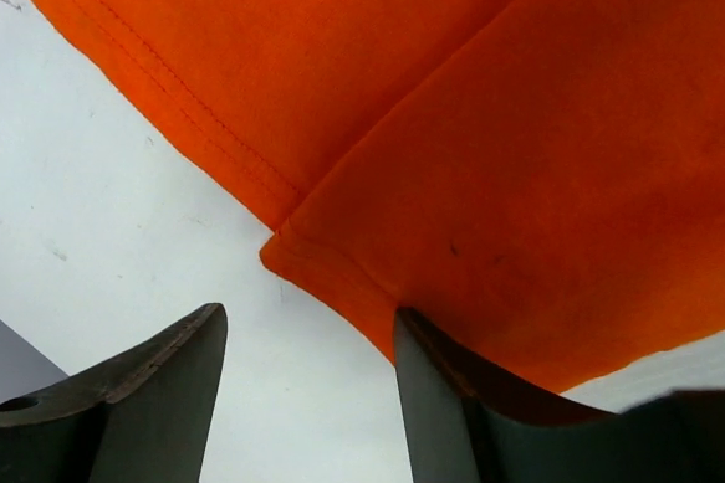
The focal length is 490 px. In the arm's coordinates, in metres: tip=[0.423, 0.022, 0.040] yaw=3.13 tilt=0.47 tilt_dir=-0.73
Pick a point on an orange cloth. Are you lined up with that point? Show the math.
Orange cloth: pixel (476, 139)
Going straight down, the gripper lands at: (322, 294)
Error right in the image ≈ 0.039 m
Error up in the image ≈ 0.056 m
Image right, in the arm's axes = (cos(yaw), sin(yaw)) = (cos(3.13), sin(3.13)) = (-1.000, 0.012)
Image up, in the arm's axes = (-sin(yaw), cos(yaw)) = (-0.012, -1.000)
Move = error right · image right + error up · image up = 0.039 · (-1.000, 0.012) + 0.056 · (-0.012, -1.000) = (-0.040, -0.056) m
Target = tip + move = (0.423, 0.022) + (-0.040, -0.056) = (0.383, -0.034) m
Length of the move = √((-0.040)² + (-0.056)²) = 0.069 m
Lined up (within 0.02 m)? 0.069 ≥ 0.02, so no
